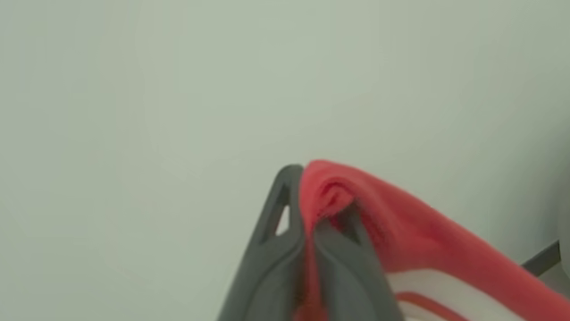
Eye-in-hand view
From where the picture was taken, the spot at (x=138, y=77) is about 0.40 m away.
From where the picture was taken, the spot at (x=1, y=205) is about 0.40 m away.
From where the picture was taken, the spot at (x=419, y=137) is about 0.55 m away.
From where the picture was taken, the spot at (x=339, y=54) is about 0.46 m away.
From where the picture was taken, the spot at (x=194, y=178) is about 0.45 m away.
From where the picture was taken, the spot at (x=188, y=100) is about 0.43 m away.
